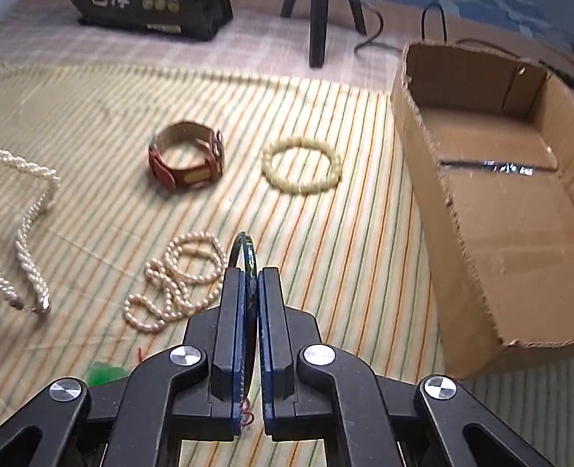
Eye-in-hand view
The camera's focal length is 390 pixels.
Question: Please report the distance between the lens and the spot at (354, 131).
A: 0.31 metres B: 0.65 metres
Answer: A

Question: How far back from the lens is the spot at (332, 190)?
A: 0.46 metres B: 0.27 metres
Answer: B

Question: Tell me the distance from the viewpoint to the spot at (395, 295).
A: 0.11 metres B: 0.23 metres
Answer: B

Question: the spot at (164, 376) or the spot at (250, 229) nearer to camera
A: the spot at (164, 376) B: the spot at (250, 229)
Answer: A

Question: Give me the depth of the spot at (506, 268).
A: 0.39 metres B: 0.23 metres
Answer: B

